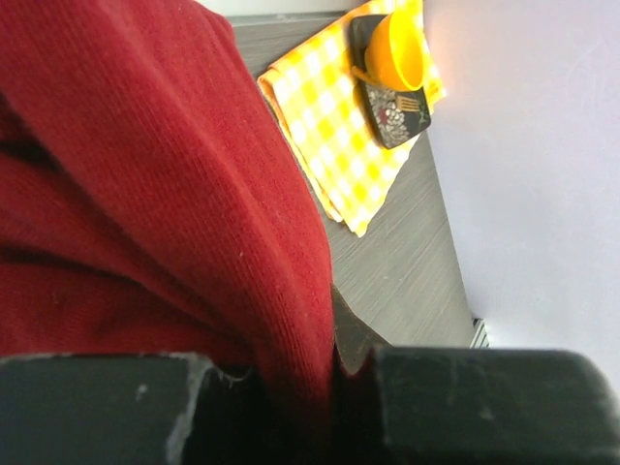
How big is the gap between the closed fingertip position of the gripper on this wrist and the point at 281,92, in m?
0.327

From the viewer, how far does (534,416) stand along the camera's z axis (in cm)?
3.0

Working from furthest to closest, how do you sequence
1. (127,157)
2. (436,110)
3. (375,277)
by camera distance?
(436,110) > (375,277) > (127,157)

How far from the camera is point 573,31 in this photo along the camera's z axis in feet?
1.905

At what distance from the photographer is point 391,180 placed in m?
0.595

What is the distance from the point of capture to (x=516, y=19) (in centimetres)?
61.7

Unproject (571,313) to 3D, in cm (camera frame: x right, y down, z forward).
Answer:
(53.2, 16.1, 77.0)

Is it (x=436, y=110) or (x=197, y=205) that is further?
(x=436, y=110)

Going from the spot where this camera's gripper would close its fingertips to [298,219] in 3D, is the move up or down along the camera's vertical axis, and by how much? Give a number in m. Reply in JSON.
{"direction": "up", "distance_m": 0.022}

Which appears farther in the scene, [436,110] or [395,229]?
[436,110]

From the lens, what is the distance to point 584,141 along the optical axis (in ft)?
2.070

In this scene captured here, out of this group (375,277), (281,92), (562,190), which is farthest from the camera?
(562,190)

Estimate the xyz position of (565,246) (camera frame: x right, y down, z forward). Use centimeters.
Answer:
(48.5, 2.3, 71.8)

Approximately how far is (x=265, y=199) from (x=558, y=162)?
29.08 inches

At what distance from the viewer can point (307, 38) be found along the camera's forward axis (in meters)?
0.478

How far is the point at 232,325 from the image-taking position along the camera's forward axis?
0.254ft

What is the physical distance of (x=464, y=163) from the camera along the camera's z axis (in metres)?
0.763

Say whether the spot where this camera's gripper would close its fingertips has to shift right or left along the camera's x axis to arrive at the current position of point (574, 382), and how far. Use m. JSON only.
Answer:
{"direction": "right", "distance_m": 0.026}

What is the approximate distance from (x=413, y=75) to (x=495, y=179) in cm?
30.3

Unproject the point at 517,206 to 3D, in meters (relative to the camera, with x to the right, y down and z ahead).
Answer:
(0.404, -0.054, 0.738)

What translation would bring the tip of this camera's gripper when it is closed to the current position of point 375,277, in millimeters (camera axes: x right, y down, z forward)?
(100, 46, 424)

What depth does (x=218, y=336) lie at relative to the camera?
8.5cm

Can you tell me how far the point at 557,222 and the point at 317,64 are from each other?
1.794 ft

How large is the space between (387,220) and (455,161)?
26.8 cm

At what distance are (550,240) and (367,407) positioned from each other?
2.727 ft

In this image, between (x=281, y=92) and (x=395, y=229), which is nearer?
(x=281, y=92)

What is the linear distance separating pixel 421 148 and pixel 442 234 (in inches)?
7.07
